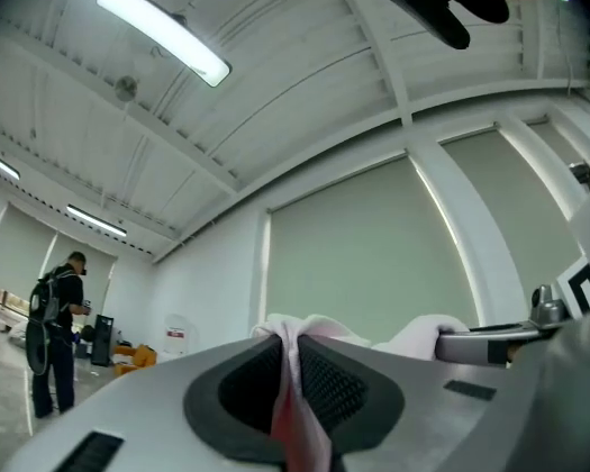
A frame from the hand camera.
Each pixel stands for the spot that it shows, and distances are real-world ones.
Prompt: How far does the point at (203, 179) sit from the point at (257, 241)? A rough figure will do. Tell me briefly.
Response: I get 1.1 m.

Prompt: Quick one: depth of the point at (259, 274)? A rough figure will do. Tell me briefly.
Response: The camera is 1.6 m from the point at (259, 274).

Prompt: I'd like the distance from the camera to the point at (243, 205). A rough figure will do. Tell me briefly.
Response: About 2.2 m from the camera.

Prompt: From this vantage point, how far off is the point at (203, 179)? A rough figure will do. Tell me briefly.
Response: About 2.0 m from the camera.

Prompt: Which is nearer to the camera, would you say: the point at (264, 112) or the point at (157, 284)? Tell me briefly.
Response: The point at (264, 112), I think.

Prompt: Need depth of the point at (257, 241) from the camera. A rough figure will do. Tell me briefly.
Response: Roughly 1.7 m from the viewpoint.

